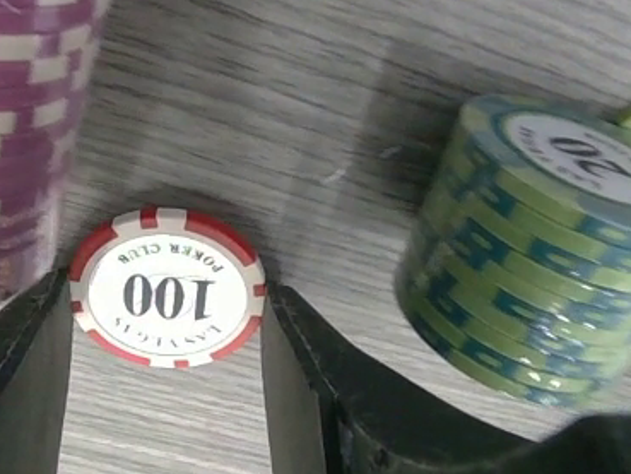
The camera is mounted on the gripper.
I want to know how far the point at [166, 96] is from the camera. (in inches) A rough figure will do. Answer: 5in.
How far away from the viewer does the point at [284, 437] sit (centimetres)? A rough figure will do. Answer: 12cm.
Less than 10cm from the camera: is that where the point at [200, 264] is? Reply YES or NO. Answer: NO.
